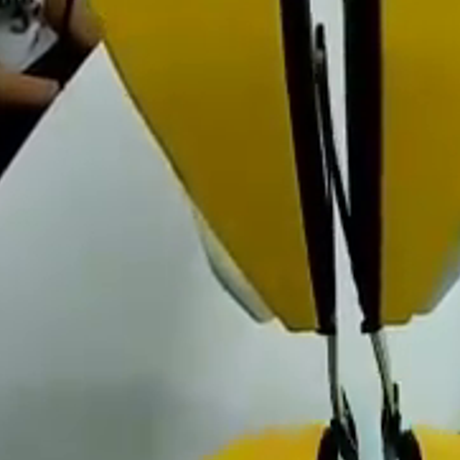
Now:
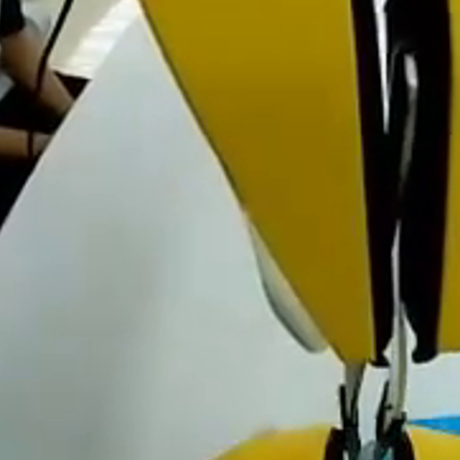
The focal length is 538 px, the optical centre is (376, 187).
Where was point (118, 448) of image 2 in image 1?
[155, 415]
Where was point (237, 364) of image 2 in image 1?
hidden
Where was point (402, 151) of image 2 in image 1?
moved
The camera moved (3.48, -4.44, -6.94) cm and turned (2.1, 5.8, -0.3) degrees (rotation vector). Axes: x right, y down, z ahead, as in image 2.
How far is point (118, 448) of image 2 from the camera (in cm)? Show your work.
Same point in image 1: (155, 415)
Lens distortion: too large to triangulate
Depth ~ 20.9 cm
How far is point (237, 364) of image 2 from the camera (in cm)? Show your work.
Same point in image 1: hidden, so can't triangulate
Depth ~ 25.6 cm
